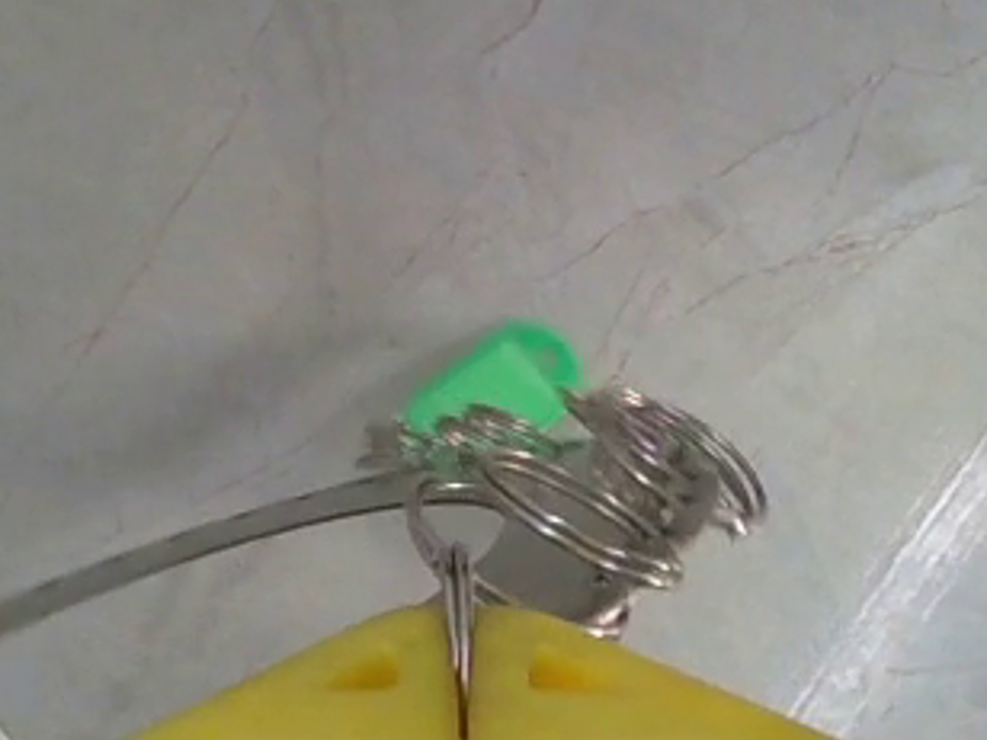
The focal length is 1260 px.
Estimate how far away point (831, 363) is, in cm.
28.3
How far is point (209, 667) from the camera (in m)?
0.245
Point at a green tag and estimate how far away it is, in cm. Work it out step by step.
Location: (491, 379)
Endpoints: (433, 377), (583, 373)
Size in pixels = √((583 − 433)² + (377 − 373)²) = 150 px
True size ≈ 3.3 cm
Depth = focal length × true size / size in pixels = 1260 × 3.3 / 150 = 27.7 cm
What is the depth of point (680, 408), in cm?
27.4
